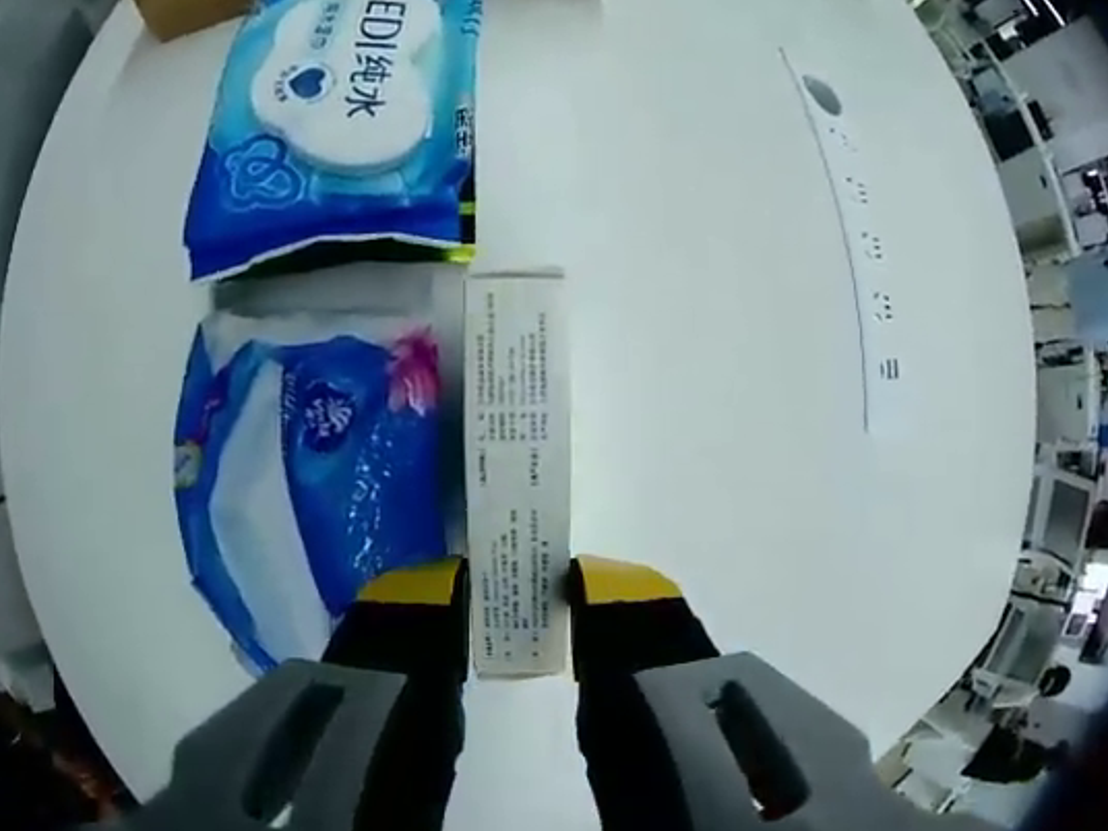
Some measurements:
1. Quick check: width of the box at column 519, row 416 (m)? Digits only.
0.027
2. What is the depth value of the box at column 519, row 416 (m)? Digits only.
0.113
3. From this vantage point, how far off is the smaller blue tissue pack at column 344, row 108 (m)? Digits only.
0.128
